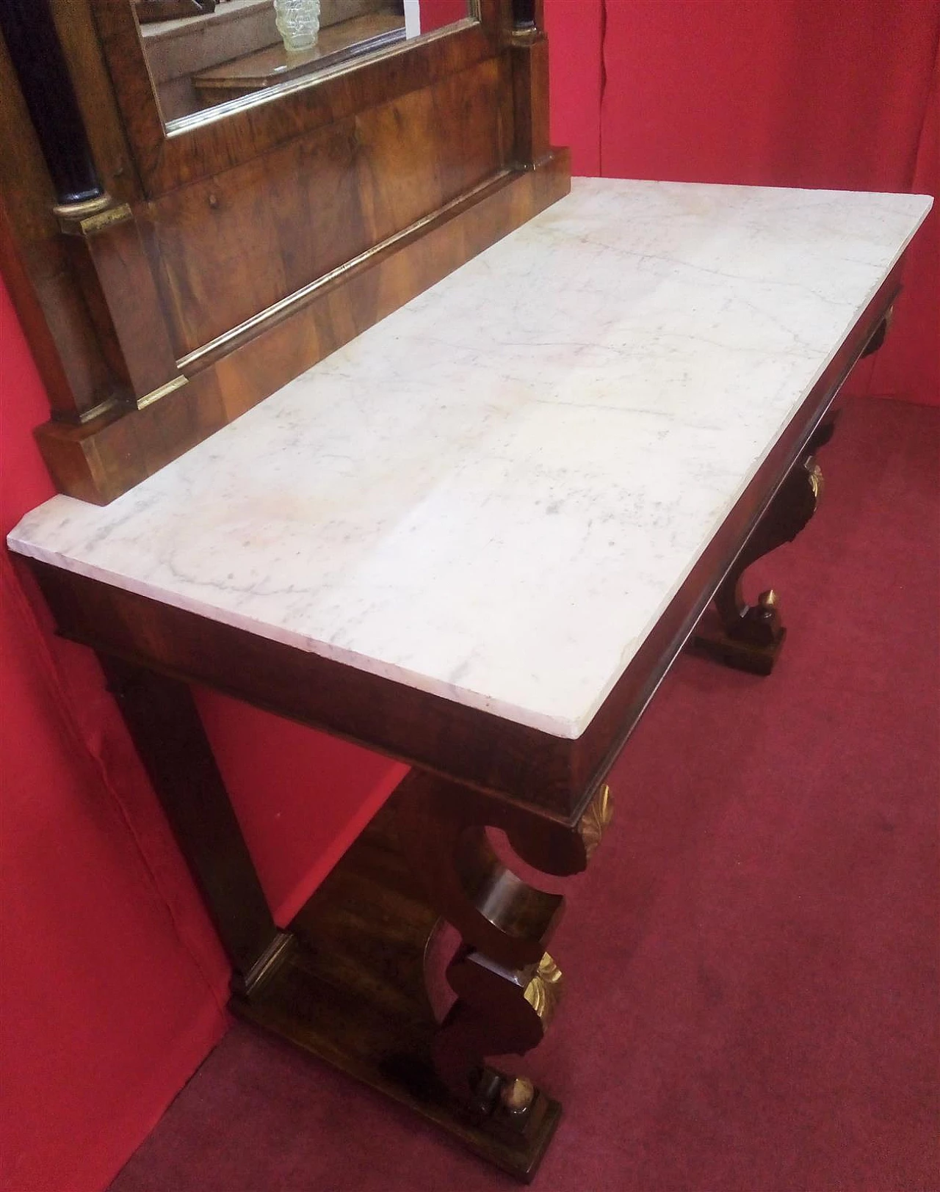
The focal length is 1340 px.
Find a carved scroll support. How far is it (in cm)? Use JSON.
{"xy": [494, 936], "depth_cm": 169.1}
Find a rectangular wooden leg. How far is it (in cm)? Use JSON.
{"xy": [200, 815], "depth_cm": 196.3}
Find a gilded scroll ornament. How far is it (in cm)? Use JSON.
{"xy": [596, 819], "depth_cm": 148.2}
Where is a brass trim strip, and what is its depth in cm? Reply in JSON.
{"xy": [334, 274], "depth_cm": 188.4}
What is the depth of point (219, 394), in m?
1.72
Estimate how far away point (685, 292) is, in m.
1.99
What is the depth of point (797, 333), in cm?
184.6
